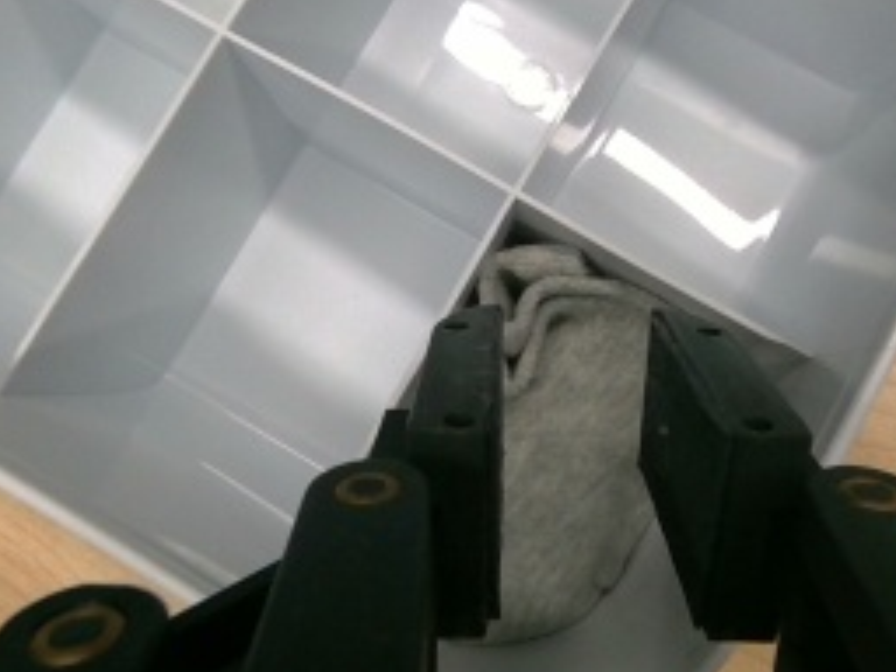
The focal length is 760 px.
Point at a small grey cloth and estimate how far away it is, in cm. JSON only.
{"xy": [579, 512], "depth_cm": 14.3}
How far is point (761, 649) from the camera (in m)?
0.180
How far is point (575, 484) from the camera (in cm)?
14.3
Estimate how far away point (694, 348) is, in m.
0.093
